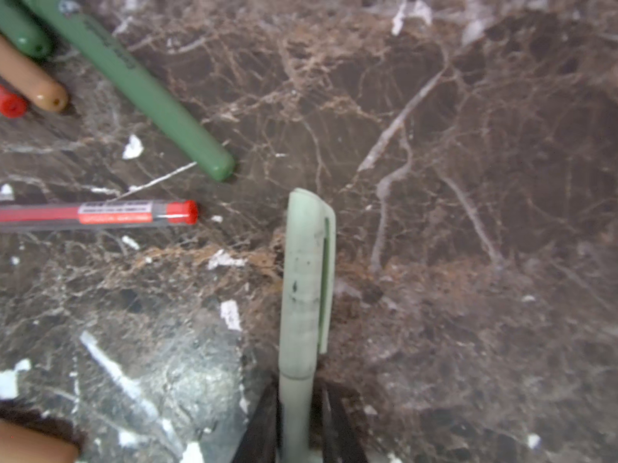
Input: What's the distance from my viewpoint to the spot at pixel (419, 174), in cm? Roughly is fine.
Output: about 10 cm
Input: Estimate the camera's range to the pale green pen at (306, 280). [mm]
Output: about 86 mm
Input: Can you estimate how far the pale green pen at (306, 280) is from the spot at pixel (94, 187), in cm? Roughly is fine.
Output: about 9 cm
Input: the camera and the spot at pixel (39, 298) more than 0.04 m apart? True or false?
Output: true
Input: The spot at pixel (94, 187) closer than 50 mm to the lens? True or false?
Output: false
